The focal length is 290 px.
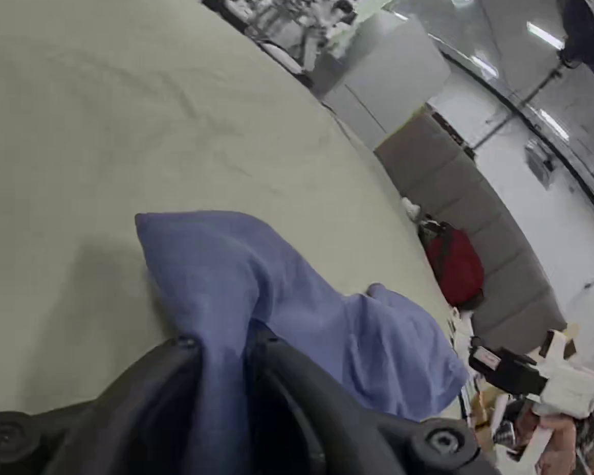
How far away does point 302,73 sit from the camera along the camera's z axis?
2.730 meters

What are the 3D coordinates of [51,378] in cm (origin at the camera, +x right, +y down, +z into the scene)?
(-8.8, 5.9, 7.5)

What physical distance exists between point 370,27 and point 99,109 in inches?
156.90

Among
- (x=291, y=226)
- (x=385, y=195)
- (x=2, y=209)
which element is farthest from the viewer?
(x=385, y=195)

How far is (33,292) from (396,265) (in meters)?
0.539

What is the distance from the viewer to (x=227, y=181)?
0.242 meters

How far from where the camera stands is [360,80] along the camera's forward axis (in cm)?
298.8

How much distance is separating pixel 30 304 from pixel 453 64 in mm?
9622

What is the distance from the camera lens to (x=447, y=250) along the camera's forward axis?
92.2 centimetres

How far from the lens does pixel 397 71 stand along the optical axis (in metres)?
2.946

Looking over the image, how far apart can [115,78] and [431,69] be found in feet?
12.402

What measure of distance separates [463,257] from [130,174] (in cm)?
99.2

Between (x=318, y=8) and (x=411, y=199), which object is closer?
(x=411, y=199)

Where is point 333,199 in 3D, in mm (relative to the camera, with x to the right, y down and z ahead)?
(57, -57, 446)

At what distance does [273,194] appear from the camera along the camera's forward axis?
29.8 centimetres

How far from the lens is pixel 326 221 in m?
0.369

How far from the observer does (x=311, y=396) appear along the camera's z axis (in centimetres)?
7.2

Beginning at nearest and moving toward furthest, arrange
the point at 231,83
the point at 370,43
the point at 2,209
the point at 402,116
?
the point at 2,209 < the point at 231,83 < the point at 370,43 < the point at 402,116

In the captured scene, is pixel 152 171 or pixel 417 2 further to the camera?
pixel 417 2

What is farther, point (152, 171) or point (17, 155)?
point (152, 171)

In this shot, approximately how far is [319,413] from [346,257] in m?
0.296

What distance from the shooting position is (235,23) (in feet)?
9.155

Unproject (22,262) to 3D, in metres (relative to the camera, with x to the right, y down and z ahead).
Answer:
(-0.113, 0.015, 0.085)
